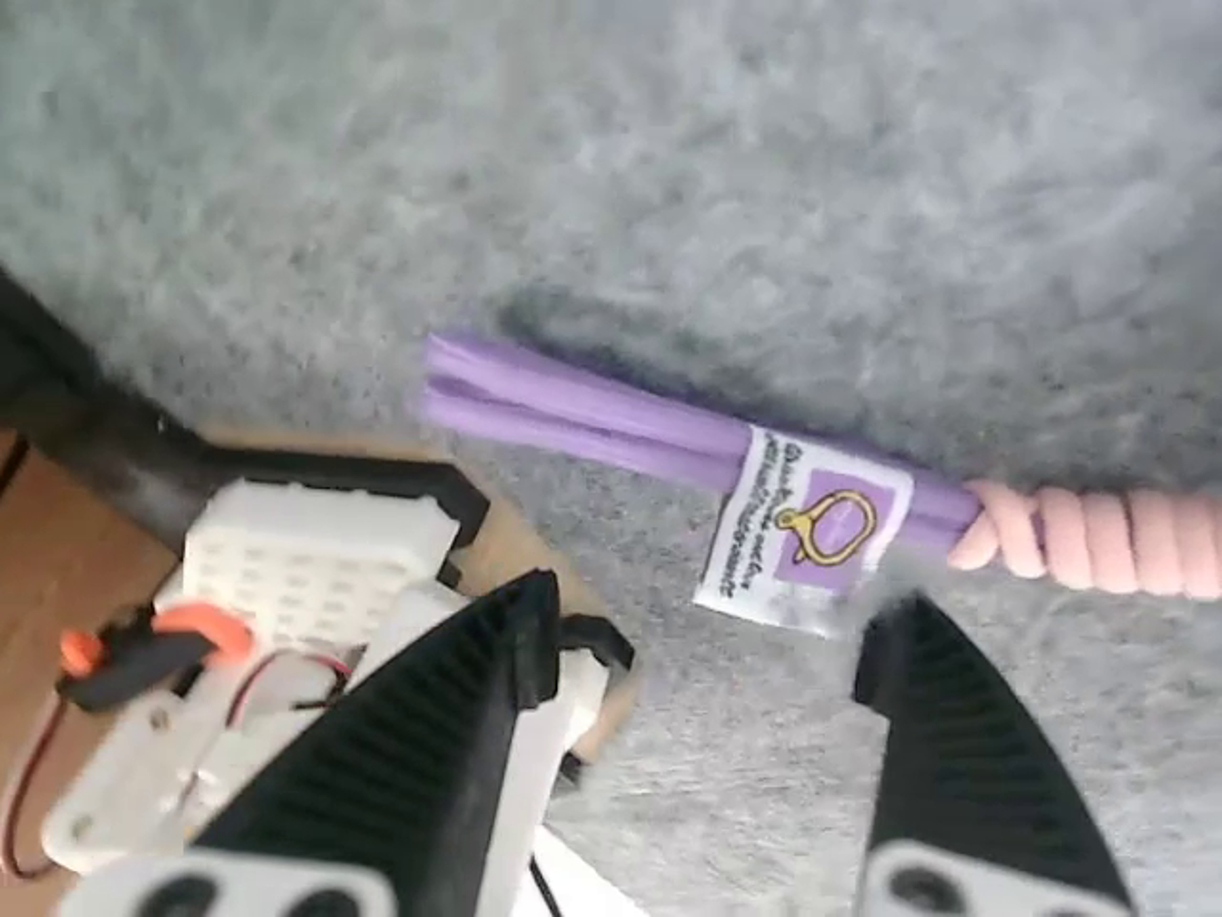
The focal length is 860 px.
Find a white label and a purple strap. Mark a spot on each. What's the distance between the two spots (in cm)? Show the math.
White label: at (812, 516), depth ≈ 13.9 cm
Purple strap: at (489, 390), depth ≈ 13.9 cm
Gap in the image plane ≈ 5.6 cm
Depth gap = 13.9 − 13.9 = 0.0 cm
Distance = √(gap in the image plane² + depth gap²) = √(5.6² + 0.0²) = 5.6 cm
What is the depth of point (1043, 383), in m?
0.13
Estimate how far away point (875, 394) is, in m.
0.14
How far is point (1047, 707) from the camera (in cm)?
17.2
